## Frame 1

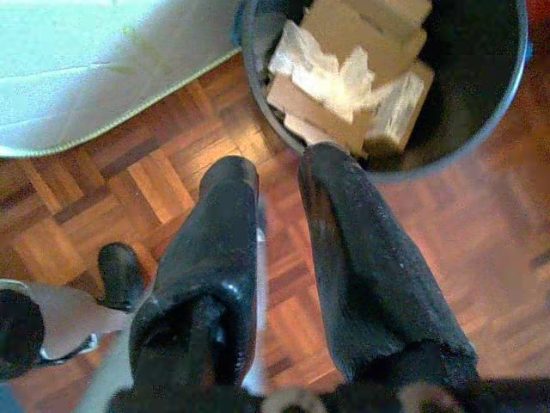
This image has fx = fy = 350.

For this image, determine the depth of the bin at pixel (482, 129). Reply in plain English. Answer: Looking through the camera, the bin at pixel (482, 129) is about 0.361 m away.
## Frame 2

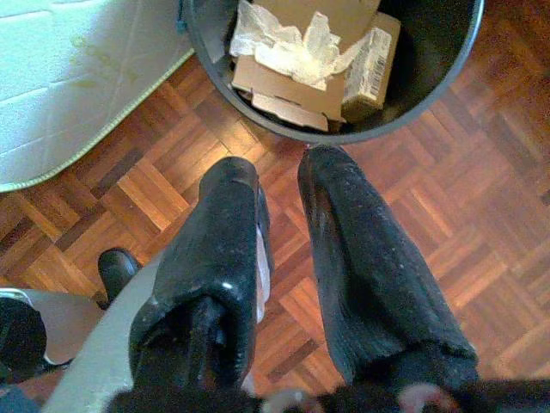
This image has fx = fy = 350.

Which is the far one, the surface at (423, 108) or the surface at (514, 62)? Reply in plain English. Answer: Between the surface at (423, 108) and the surface at (514, 62), the more distant from the lens is the surface at (514, 62).
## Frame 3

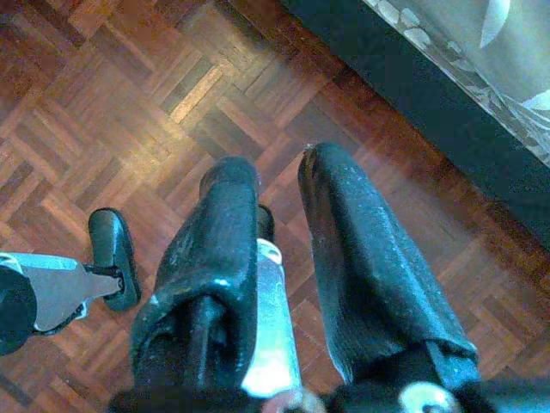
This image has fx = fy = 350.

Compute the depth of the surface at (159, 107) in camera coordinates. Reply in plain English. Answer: Along the camera's viewing axis, the surface at (159, 107) is 0.649 m out.
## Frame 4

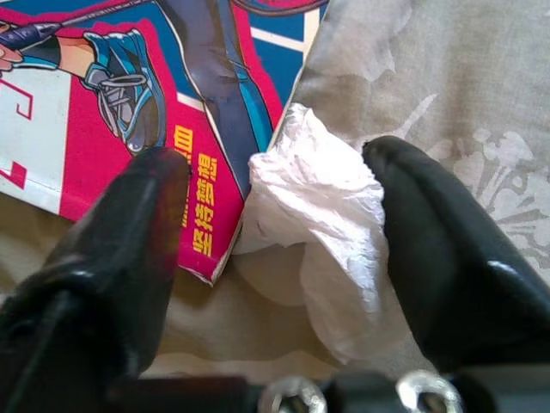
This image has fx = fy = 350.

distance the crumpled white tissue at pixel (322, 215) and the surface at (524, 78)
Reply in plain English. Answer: The distance from the crumpled white tissue at pixel (322, 215) to the surface at (524, 78) is 0.084 m.
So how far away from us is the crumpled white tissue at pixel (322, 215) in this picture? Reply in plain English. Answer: Seen from the camera, the crumpled white tissue at pixel (322, 215) lies at a depth of 0.080 m.
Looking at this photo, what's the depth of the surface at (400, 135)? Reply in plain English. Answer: The distance between the lens and the surface at (400, 135) is 0.112 m.
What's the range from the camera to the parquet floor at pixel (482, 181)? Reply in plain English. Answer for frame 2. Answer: Along the camera's viewing axis, the parquet floor at pixel (482, 181) is 0.652 m out.
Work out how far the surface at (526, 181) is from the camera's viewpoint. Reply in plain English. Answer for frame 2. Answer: The camera is separated from the surface at (526, 181) by 0.652 m.
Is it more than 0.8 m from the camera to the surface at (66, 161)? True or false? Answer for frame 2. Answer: false
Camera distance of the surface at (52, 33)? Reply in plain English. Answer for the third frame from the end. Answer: From the look of it, the surface at (52, 33) is 0.366 m from the camera.
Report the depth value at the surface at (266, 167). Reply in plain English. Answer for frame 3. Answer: The estimated depth of the surface at (266, 167) from the camera is 0.658 m.
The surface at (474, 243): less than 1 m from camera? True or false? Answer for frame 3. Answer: true
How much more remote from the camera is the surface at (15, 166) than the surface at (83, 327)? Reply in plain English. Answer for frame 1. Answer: The depth of the surface at (15, 166) exceeds that of the surface at (83, 327) by 0.217 m.
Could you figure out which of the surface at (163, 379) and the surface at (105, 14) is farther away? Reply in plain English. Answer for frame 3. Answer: Given the surface at (163, 379) and the surface at (105, 14), the farther one from the lens is the surface at (105, 14).
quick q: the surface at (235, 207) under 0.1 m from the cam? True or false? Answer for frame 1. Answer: true
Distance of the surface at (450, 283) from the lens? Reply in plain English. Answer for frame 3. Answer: Seen from the camera, the surface at (450, 283) lies at a depth of 0.679 m.
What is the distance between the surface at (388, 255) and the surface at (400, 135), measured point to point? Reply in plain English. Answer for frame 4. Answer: Going straight from the surface at (388, 255) to the surface at (400, 135) covers 0.050 m.
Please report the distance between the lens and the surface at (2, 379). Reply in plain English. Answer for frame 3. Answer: Measured from the camera, the surface at (2, 379) is 0.716 m away.
